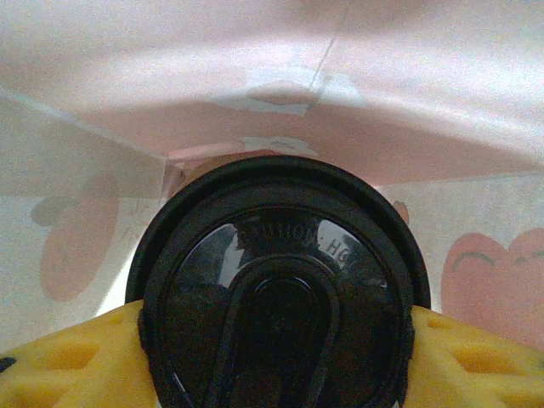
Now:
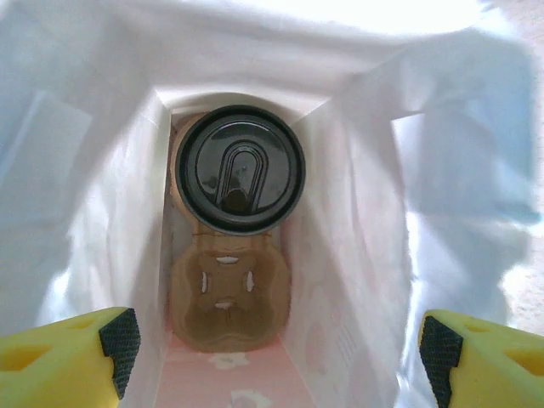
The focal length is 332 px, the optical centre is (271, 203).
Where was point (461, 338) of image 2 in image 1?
on the gripper
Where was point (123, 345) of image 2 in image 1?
on the gripper
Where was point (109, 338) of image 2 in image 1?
on the gripper
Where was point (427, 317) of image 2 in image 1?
on the gripper
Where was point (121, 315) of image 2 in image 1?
on the gripper
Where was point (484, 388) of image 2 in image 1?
on the gripper
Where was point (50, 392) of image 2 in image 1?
on the gripper
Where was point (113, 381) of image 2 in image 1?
on the gripper
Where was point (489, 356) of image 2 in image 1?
on the gripper
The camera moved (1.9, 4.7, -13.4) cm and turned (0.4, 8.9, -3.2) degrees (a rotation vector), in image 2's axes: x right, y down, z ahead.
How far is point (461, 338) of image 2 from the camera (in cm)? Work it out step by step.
Match in image 1: it moves with the camera, so can't triangulate
Depth ≈ 7.2 cm
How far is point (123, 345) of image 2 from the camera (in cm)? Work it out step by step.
Match in image 1: it moves with the camera, so can't triangulate
Depth ≈ 8.6 cm
